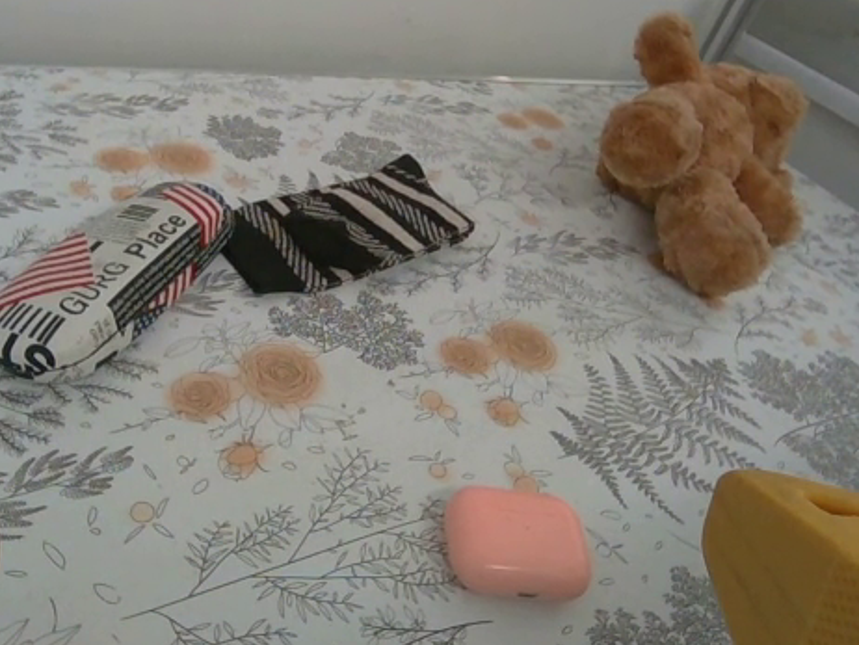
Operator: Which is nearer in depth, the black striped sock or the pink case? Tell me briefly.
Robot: I'd say the pink case.
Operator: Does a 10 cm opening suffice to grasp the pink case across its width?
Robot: Yes.
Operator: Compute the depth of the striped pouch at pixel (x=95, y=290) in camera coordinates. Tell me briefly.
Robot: About 33.0 cm from the camera.
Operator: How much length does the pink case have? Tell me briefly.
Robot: 5.9 cm end to end.
